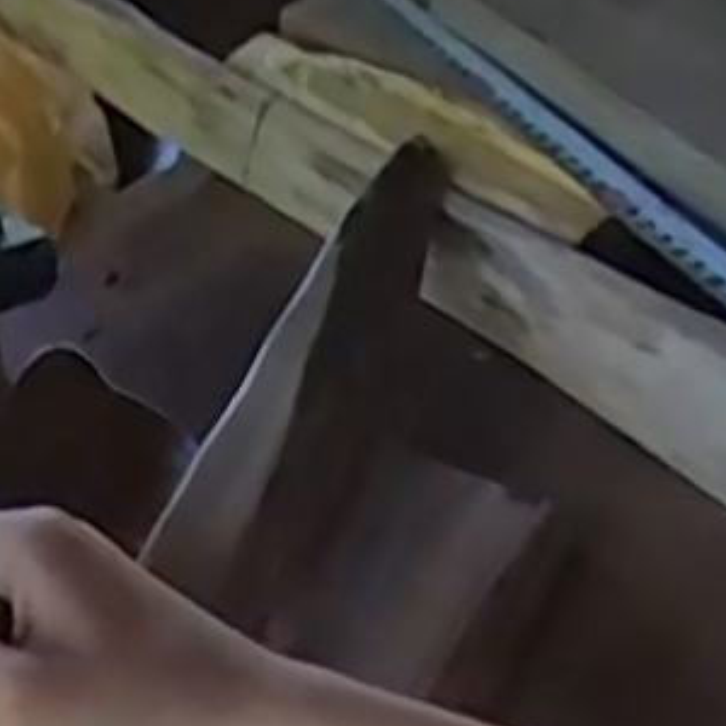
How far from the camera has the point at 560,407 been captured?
1.805 feet

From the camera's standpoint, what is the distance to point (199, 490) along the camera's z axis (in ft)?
1.445

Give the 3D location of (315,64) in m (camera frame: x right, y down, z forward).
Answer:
(-0.021, -0.135, 0.670)

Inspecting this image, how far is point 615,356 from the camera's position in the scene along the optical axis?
0.530 m

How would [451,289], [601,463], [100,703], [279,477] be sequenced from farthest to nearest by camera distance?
[451,289] → [601,463] → [279,477] → [100,703]

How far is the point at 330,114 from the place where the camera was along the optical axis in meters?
0.636

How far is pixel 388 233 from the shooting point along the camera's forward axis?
1.824ft

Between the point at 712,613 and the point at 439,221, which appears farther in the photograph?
the point at 439,221

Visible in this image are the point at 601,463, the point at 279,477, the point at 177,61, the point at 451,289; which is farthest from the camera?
the point at 177,61

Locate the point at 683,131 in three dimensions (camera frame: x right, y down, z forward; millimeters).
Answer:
(120, -87, 559)

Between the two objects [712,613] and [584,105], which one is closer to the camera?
[712,613]

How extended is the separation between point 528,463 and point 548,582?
0.047 m

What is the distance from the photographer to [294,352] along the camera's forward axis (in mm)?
479

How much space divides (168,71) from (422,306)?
0.194 metres

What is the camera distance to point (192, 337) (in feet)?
1.871

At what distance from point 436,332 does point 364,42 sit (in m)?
0.173

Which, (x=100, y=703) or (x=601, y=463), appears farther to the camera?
(x=601, y=463)

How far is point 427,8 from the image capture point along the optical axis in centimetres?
66.7

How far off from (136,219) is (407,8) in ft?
0.511

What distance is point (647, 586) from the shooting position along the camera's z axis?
1.627 feet

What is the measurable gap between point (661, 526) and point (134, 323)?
224 mm

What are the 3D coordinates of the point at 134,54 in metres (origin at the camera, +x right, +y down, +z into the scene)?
(-0.107, -0.144, 0.689)

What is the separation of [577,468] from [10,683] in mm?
248
